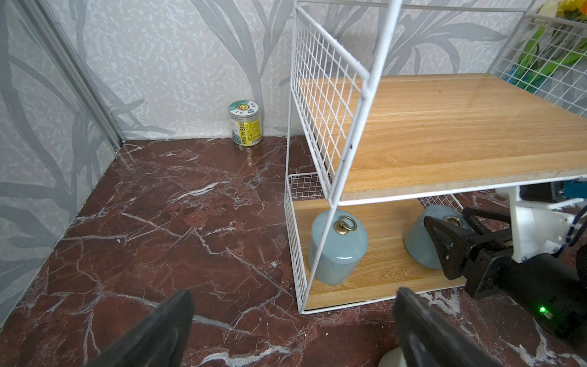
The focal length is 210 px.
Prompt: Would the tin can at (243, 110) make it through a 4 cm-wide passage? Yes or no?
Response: no

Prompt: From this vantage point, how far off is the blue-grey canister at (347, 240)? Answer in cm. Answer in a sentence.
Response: Relative to the camera, the blue-grey canister at (347, 240) sits at a depth of 27.7 cm.

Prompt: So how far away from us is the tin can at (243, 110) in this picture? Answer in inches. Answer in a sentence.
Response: Seen from the camera, the tin can at (243, 110) lies at a depth of 20.4 in.

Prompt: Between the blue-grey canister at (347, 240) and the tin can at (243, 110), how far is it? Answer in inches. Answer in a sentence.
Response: The real-world distance between the tin can at (243, 110) and the blue-grey canister at (347, 240) is approximately 15.6 in.

